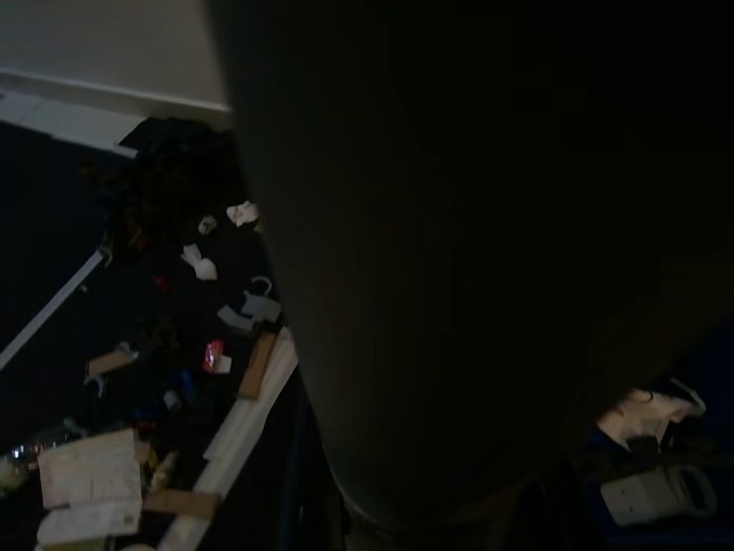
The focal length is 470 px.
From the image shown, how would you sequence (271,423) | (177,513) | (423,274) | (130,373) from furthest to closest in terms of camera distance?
(130,373), (177,513), (271,423), (423,274)

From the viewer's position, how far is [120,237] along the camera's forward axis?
107.5 cm

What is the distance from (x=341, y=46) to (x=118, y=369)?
3.386 feet

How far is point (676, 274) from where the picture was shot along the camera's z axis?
0.136ft

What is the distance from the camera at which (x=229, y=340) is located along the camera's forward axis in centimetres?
91.0

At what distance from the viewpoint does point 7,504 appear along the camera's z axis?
2.628ft

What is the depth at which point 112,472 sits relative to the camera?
768 mm

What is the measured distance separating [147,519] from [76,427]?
23.9 centimetres

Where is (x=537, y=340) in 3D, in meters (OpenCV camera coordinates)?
(0.017, 0.006, 0.045)

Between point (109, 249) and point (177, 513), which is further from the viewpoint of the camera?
point (109, 249)

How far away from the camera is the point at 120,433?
791mm

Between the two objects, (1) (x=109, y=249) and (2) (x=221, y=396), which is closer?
(2) (x=221, y=396)

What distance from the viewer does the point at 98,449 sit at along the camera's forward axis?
78.7cm

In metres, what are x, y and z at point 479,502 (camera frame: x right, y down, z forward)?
(0.015, 0.030, 0.061)

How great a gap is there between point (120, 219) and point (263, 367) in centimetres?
53.8

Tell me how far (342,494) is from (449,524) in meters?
0.016

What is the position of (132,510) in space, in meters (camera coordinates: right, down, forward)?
(-0.380, 0.383, 0.739)

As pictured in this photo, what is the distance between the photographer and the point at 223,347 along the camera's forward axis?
2.958 feet

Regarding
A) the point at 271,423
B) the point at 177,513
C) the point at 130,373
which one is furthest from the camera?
the point at 130,373

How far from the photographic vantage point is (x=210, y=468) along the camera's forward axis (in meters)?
0.774

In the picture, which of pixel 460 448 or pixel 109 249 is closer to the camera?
pixel 460 448

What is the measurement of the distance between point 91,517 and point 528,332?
0.930 m
